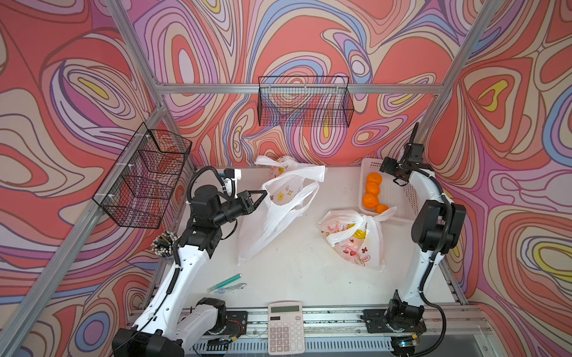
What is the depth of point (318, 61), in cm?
86.6
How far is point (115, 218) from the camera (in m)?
0.665
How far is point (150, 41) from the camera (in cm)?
78.9
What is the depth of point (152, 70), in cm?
85.5
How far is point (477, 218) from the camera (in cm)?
76.8
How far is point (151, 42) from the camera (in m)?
0.792
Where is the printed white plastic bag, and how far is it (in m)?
(358, 237), 0.832 m
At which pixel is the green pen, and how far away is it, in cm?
(211, 288), 81.2 cm
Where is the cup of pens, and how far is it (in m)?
(163, 243), 0.771 m
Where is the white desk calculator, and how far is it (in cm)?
(286, 324), 73.0 cm
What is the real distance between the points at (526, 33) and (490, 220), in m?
0.552
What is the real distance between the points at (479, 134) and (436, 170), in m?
0.246
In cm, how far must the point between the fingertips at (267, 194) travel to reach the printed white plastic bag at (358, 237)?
39.8
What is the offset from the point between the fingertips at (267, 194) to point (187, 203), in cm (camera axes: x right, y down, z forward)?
-17.7, 1.7, -16.8
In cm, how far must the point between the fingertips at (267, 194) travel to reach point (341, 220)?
32.3
